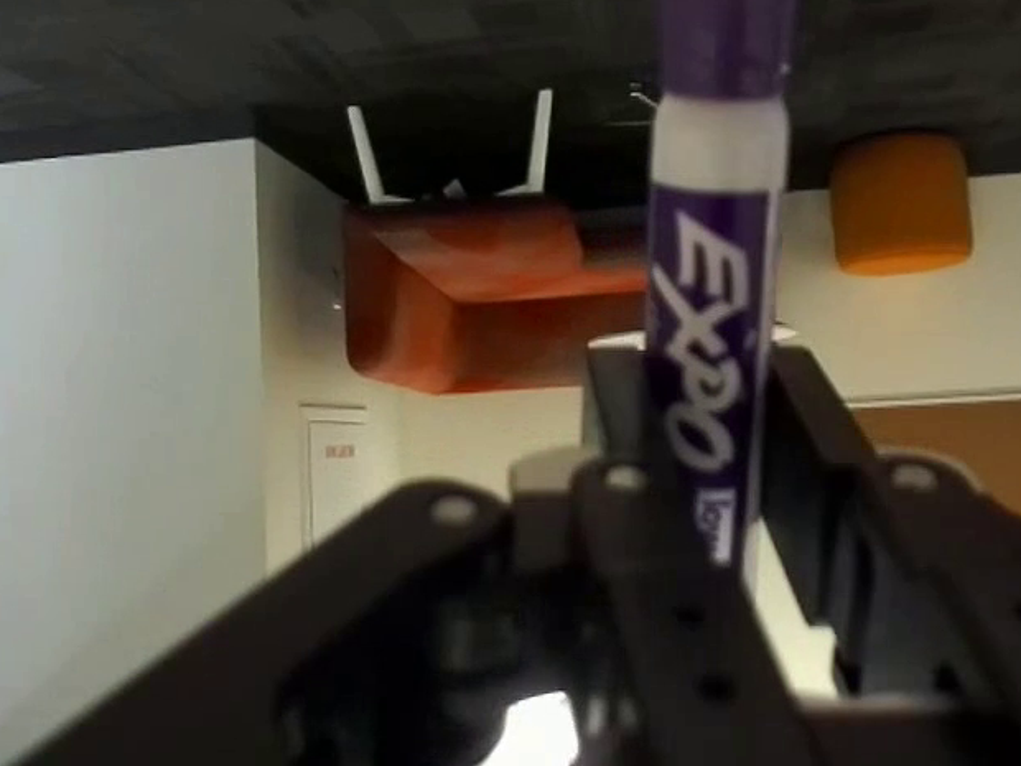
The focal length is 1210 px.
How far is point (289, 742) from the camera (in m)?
0.093
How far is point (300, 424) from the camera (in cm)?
381.3
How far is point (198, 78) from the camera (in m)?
3.266
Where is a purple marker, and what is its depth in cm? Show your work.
Position in the image: (725, 145)
Opposite edges: (647, 213), (776, 217)
Apparent size = sqrt((776 - 647)^2 + (217 - 213)^2) = 129 px
Real size: about 1.6 cm
Depth = focal length * real size / apparent size = 1210 * 1.6 / 129 = 15.0 cm
